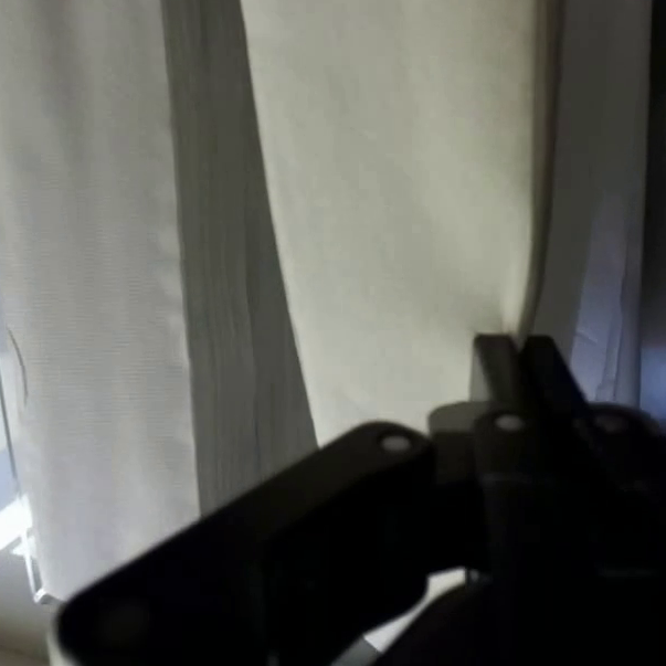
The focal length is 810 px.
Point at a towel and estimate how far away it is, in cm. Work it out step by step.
Pixel: (393, 126)
Edges: (266, 174), (545, 174)
Span in the image = 545 - 266 = 279 px
Physical span ~ 6.1 cm
Distance from the camera = focal length * physical span / span in the image = 810 * 6.1 / 279 = 17.7 cm
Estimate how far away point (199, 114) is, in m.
0.243
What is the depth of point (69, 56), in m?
0.241
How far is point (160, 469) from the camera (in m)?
0.279
